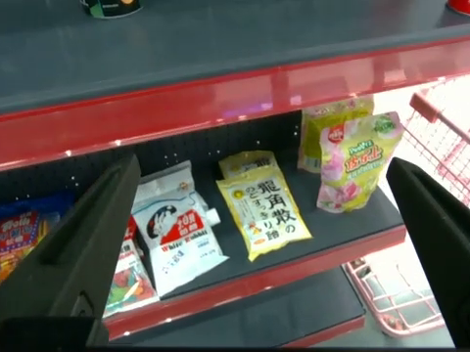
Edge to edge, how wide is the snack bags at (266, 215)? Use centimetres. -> About 12.6 cm.
